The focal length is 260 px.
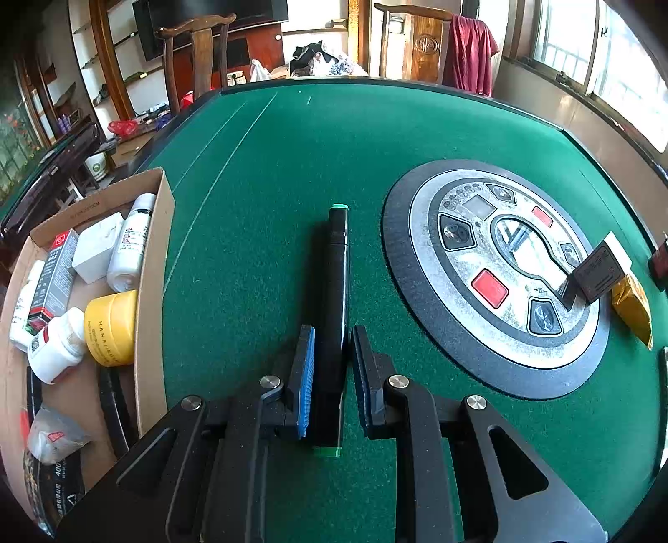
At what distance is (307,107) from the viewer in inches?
12.21

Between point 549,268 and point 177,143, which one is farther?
point 177,143

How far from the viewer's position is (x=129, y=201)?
0.170m

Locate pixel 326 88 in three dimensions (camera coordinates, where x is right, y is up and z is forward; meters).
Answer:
(-0.008, 0.324, 0.367)

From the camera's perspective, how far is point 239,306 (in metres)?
0.143

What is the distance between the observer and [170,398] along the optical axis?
0.363 ft

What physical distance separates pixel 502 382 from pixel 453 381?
0.032 m

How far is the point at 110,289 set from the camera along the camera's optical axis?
0.443 feet

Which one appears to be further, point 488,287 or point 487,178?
point 487,178

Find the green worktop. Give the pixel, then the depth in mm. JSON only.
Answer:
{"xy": [267, 209], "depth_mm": 188}

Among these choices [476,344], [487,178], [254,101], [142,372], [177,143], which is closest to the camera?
[142,372]

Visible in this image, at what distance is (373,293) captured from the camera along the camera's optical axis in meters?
0.146

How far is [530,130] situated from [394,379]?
52.4 cm

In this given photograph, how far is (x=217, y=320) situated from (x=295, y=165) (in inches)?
6.09

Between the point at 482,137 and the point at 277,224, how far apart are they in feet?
0.979

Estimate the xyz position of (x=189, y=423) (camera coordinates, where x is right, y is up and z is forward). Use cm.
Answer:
(-4.3, -4.5, 6.0)

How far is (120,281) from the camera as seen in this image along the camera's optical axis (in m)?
0.120

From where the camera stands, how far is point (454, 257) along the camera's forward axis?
15.7cm
